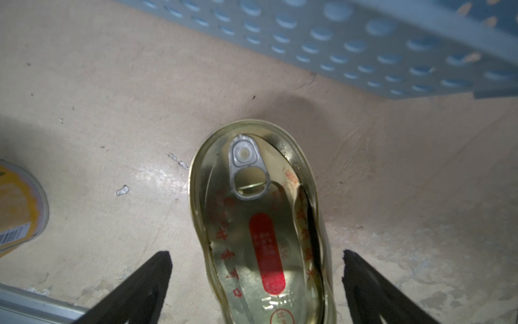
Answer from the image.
What's the distance from my viewpoint to the oval tin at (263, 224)? I need it in cm. A rough figure will do.
=> 10
